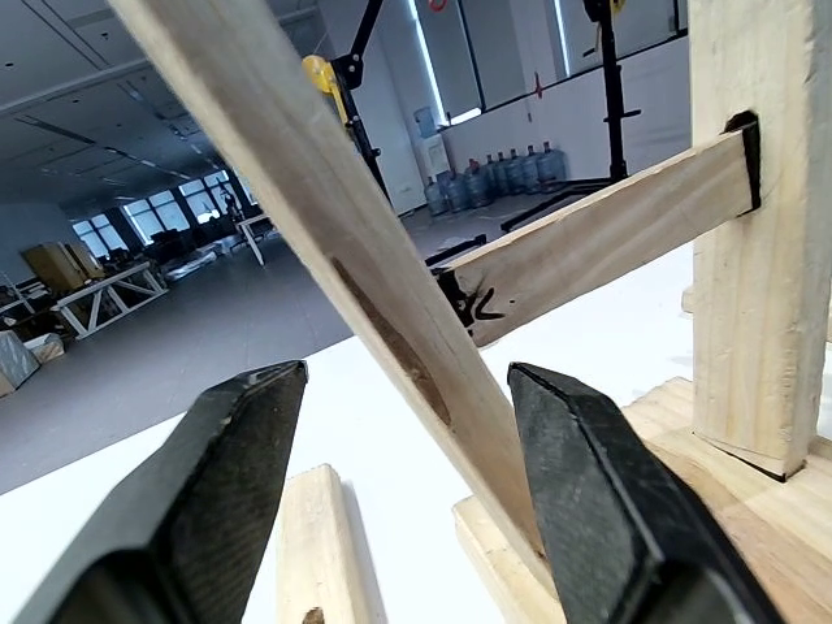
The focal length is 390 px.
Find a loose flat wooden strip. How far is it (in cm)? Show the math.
Position in the image: (324, 546)
Endpoints: (277, 546), (354, 544)
Span in the image = √((354 - 277)² + (546 - 544)²) = 77 px
Physical span ≈ 4.1 cm
Distance = focal length · physical span / span in the image = 390 · 4.1 / 77 = 20.8 cm
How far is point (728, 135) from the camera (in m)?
0.120
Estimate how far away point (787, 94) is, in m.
0.108
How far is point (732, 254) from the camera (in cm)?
13.9
